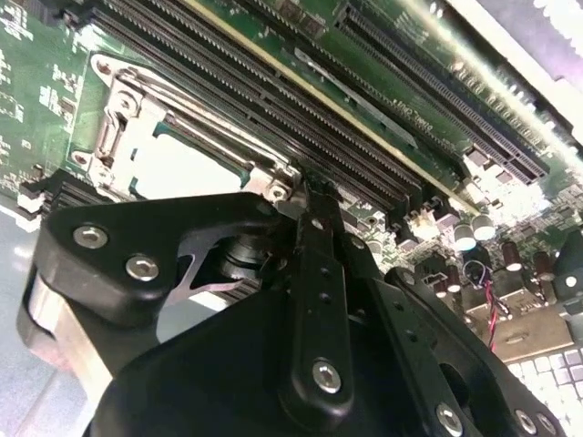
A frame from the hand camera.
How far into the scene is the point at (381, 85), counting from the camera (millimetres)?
120 millimeters

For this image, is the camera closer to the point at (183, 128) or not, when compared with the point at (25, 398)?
yes

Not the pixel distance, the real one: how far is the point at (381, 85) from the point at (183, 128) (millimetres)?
76 millimeters

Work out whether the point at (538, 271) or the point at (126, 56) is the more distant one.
the point at (538, 271)

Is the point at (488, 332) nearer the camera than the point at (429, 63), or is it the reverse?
the point at (429, 63)

